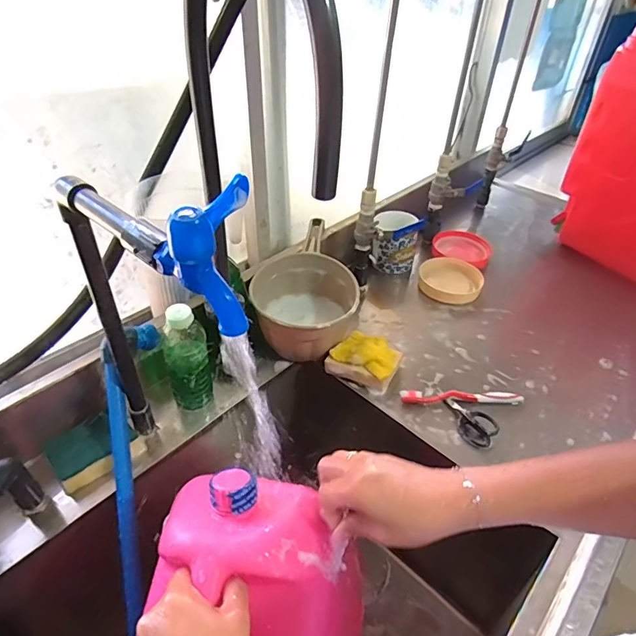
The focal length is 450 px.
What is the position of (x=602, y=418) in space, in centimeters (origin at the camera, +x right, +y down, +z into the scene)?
(42.2, 14.9, 67.5)

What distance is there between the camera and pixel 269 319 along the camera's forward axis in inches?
26.13

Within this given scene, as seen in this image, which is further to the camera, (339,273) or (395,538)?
(339,273)

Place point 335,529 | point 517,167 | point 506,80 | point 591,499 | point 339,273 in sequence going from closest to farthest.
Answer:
point 591,499
point 335,529
point 339,273
point 506,80
point 517,167

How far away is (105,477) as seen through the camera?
23.00 inches

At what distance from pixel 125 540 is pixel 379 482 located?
0.37m

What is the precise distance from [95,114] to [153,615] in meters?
0.58

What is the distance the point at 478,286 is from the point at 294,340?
1.355 ft

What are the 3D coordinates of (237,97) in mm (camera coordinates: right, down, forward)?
(-123, -339, 696)

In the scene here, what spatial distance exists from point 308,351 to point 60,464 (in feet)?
1.20

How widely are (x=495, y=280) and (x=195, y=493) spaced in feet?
2.57

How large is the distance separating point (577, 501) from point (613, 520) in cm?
3.6

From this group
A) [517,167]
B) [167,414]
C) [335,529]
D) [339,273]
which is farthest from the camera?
[517,167]

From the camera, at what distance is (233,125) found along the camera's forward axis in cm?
73.2

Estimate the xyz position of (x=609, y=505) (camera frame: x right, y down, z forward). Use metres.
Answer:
(0.229, 0.147, 0.357)

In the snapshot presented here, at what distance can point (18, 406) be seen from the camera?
1.846 ft

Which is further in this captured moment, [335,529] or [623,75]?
[623,75]

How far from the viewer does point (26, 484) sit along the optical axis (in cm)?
52.2

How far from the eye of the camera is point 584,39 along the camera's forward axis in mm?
1486

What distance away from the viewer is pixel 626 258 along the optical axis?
919mm

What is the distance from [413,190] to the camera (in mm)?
970

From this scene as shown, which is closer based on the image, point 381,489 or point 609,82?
point 381,489

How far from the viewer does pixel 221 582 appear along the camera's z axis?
1.179 ft
